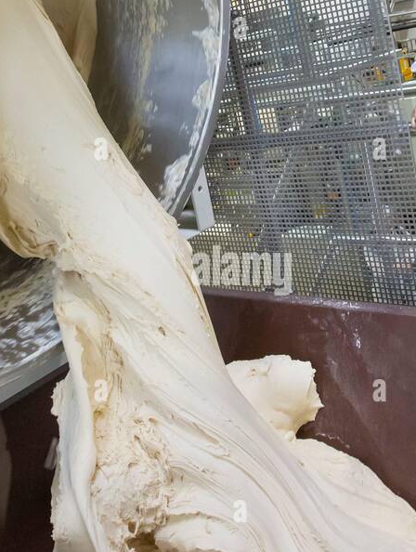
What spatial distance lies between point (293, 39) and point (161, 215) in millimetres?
695

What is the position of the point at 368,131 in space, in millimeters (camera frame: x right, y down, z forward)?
(331, -297, 1757)

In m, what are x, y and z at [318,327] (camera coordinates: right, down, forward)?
(0.21, 0.10, 1.61)

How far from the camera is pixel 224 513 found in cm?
112

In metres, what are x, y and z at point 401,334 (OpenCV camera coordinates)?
(0.34, 0.10, 1.46)

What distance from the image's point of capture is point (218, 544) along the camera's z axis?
1.09 m

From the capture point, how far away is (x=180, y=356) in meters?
1.21

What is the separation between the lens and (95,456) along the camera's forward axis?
1126 millimetres

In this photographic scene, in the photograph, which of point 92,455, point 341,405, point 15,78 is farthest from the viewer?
point 341,405

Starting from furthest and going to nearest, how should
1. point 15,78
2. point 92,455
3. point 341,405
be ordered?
point 341,405 → point 15,78 → point 92,455

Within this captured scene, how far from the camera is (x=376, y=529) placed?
1271mm

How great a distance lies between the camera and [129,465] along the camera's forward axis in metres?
1.12

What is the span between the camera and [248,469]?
1162mm

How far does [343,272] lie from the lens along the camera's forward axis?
1.89 m

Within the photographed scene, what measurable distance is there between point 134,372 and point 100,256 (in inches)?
7.1

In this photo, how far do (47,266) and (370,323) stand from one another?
1.88 ft

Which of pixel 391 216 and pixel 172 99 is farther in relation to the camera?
pixel 391 216

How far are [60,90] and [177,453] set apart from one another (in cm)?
59

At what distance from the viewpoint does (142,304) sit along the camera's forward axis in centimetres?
123

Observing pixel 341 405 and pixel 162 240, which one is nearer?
pixel 162 240

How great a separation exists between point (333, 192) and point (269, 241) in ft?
0.71

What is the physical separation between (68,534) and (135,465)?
0.12 metres

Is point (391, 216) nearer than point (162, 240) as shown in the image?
No
